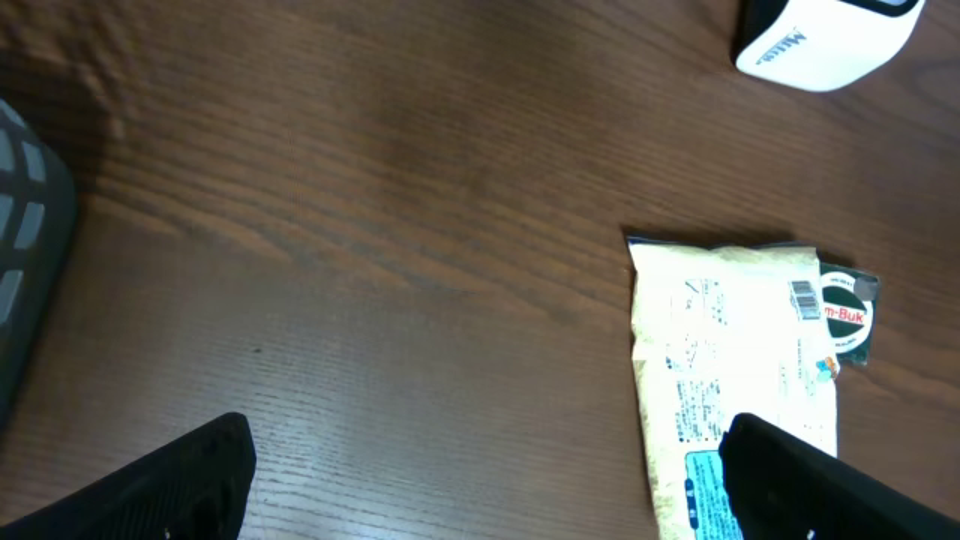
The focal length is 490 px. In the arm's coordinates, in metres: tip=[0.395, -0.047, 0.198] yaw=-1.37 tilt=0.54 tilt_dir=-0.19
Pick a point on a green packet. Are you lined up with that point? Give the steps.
Green packet: at (851, 285)
Spot straight below the gripper: (406, 338)
Error right in the picture ≈ 0.297 m
Error up in the picture ≈ 0.034 m
Picture right, in the arm's axes = (cos(yaw), sin(yaw)) = (cos(-1.37), sin(-1.37)) = (0.199, -0.980)
Picture up, in the arm's axes = (-sin(yaw), cos(yaw)) = (0.980, 0.199)
Move = error right × picture right + error up × picture up = 0.297 × (0.199, -0.980) + 0.034 × (0.980, 0.199) = (0.092, -0.284) m
New position = tip + move = (0.395, -0.047) + (0.092, -0.284) = (0.487, -0.331) m
Distance to move = √(0.092² + (-0.284)²) = 0.299 m
Lined up (within 0.02 m)? 0.299 ≥ 0.02, so no
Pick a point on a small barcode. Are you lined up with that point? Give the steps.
Small barcode: at (804, 294)
Spot straight below the gripper: (406, 338)
Error right in the picture ≈ 0.238 m
Error up in the picture ≈ 0.028 m
Picture right, in the arm's axes = (cos(yaw), sin(yaw)) = (cos(-1.37), sin(-1.37)) = (0.199, -0.980)
Picture up, in the arm's axes = (-sin(yaw), cos(yaw)) = (0.980, 0.199)
Move = error right × picture right + error up × picture up = 0.238 × (0.199, -0.980) + 0.028 × (0.980, 0.199) = (0.075, -0.228) m
New position = tip + move = (0.395, -0.047) + (0.075, -0.228) = (0.470, -0.275) m
Distance to move = √(0.075² + (-0.228)²) = 0.240 m
Lined up (within 0.02 m)? 0.240 ≥ 0.02, so no
